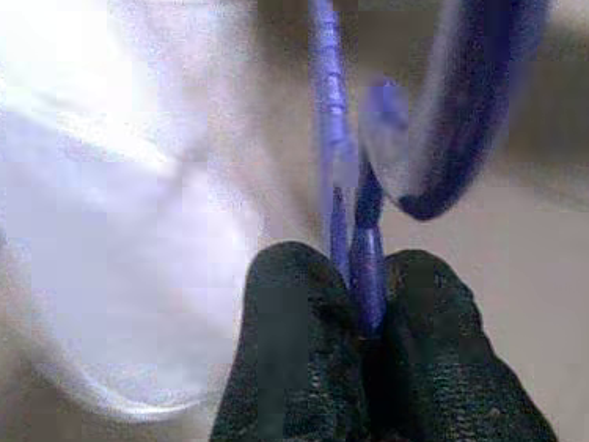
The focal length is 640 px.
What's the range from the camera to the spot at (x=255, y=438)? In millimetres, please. That's 58 millimetres.
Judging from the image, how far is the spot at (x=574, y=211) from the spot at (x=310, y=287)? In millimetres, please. Around 818 millimetres, point to point.
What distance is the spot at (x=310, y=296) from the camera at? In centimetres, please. About 7.3 centimetres from the camera.
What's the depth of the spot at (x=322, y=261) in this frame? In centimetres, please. 8.1 centimetres, roughly.
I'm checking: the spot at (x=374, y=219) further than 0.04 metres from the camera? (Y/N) Y
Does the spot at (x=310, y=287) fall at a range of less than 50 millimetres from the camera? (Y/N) N
